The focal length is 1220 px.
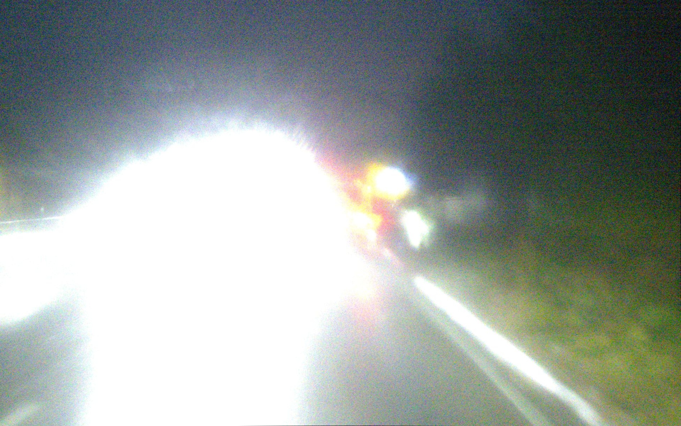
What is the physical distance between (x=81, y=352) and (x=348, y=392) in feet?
9.19

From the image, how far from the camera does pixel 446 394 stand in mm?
8947

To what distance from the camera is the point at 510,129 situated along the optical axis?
29.9 meters

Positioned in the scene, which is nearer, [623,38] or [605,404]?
[605,404]

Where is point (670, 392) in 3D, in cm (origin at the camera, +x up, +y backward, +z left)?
(-106, -704, -192)

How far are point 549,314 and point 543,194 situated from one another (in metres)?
17.4

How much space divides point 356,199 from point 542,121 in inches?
245

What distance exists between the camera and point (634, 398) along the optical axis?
765cm

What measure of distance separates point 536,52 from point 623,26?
970 cm

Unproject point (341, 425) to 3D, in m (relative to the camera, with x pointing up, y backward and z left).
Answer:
(-1.37, -7.74, -0.02)

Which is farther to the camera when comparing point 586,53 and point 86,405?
point 586,53

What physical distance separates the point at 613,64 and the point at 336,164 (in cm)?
838

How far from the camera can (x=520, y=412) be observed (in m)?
8.37

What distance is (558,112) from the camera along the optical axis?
2750 centimetres

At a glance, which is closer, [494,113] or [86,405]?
[86,405]

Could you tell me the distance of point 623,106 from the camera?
19.6 m

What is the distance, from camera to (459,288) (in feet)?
56.5

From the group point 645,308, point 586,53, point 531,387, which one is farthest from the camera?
point 586,53

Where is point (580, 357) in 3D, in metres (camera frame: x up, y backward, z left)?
(-1.13, -9.34, -1.86)

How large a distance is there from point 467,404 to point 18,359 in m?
4.50

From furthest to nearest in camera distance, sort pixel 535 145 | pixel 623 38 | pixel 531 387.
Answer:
pixel 535 145 → pixel 623 38 → pixel 531 387

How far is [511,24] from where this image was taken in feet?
93.0

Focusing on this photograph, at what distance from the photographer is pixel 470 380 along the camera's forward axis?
397 inches
